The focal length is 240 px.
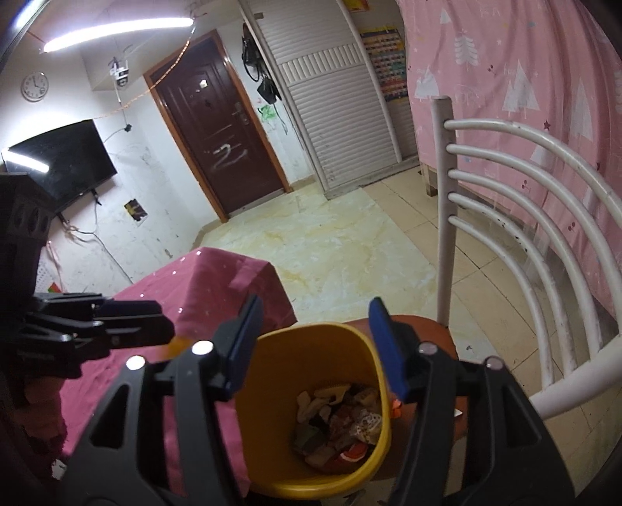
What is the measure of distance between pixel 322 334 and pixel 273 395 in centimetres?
15.5

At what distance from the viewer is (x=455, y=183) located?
29.0 centimetres

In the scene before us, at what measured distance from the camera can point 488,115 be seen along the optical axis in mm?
727

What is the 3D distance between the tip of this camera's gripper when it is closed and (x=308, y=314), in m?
1.084

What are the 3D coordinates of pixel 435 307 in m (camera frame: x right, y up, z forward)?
(0.515, -0.262, 0.914)

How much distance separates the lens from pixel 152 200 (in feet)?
6.075

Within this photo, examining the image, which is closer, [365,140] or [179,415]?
[179,415]

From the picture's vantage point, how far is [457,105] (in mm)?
867

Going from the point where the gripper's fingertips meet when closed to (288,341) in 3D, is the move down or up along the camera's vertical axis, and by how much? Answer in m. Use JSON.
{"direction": "down", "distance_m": 0.098}

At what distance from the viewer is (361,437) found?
0.278m

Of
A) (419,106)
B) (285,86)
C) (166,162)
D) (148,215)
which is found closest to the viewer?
(419,106)

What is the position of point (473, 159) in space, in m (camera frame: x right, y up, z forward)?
(0.777, 0.428, 0.933)

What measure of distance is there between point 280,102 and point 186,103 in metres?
1.046

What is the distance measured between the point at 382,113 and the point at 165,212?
2191 millimetres

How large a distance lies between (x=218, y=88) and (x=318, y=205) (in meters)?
1.612

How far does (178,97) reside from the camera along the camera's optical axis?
6.061 ft

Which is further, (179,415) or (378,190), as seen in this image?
(378,190)

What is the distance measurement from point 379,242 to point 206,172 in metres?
2.002

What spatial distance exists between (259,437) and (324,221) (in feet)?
5.331

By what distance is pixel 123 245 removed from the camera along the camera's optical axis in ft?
4.356

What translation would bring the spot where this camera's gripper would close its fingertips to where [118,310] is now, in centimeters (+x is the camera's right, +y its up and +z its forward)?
(-15.1, -1.3, 0.3)

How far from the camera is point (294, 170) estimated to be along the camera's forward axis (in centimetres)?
249.7

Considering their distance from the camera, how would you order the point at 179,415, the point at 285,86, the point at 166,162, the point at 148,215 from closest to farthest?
1. the point at 179,415
2. the point at 285,86
3. the point at 148,215
4. the point at 166,162

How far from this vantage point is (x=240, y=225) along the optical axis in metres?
2.392

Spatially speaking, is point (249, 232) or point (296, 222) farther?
point (249, 232)

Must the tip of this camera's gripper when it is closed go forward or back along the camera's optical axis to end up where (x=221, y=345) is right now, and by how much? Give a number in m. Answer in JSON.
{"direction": "back", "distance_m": 0.050}

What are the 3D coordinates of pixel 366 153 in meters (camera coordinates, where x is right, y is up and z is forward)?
(0.429, 0.777, 1.888)
